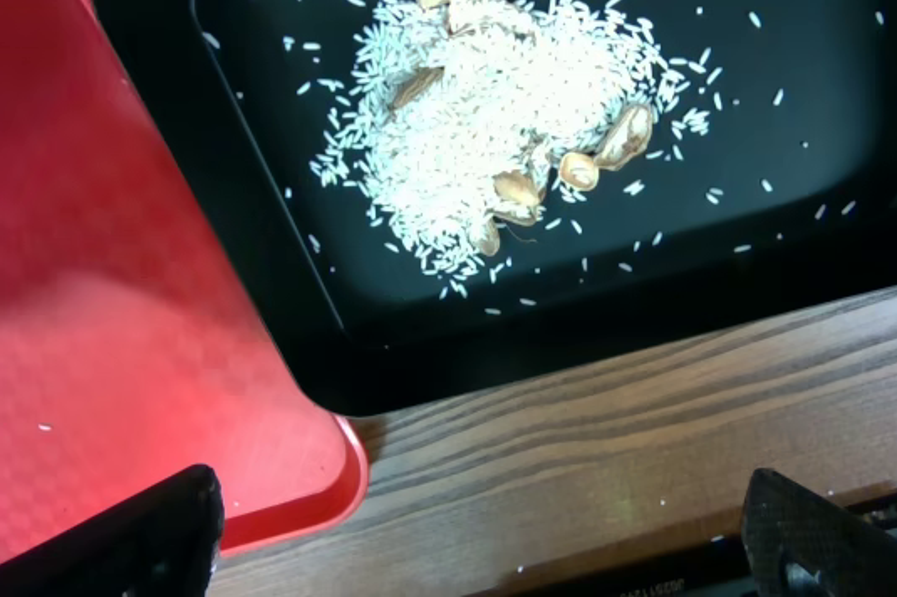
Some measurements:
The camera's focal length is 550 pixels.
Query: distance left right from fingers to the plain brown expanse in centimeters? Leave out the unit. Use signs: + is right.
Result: 18.1
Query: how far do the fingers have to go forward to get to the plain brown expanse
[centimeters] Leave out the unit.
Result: 14.7
